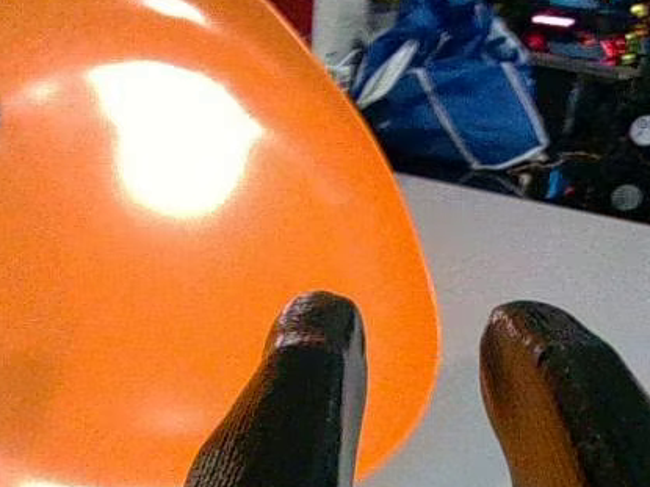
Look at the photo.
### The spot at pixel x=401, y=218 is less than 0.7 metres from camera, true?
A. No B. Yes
B

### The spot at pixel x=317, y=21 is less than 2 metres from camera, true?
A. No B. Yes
B

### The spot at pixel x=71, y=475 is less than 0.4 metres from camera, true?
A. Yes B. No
A

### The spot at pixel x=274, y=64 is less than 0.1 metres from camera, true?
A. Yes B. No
B

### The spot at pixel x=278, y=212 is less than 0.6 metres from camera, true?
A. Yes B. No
A

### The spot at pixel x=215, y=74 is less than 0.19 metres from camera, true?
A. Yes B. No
B

